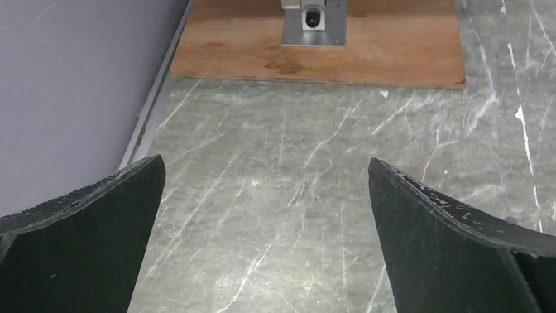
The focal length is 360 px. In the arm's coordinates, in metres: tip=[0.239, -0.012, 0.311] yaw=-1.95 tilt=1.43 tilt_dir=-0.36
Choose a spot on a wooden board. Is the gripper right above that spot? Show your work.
Wooden board: pixel (400, 52)
Where the gripper would land: (296, 275)
Gap right in the image ≈ 0.160 m
Gap up in the image ≈ 0.305 m
Image right, in the arm's axes = (cos(yaw), sin(yaw)) = (cos(-1.95), sin(-1.95)) = (-0.370, -0.929)
Image up, in the arm's axes = (-sin(yaw), cos(yaw)) = (0.929, -0.370)
Move = gap right × image right + gap up × image up = 0.160 × (-0.370, -0.929) + 0.305 × (0.929, -0.370) = (0.224, -0.261) m
Target = tip + move = (0.239, -0.012) + (0.224, -0.261) = (0.463, -0.273) m
Distance to move = √(0.224² + (-0.261)²) = 0.344 m
Lined up (within 0.02 m)? 0.344 ≥ 0.02, so no
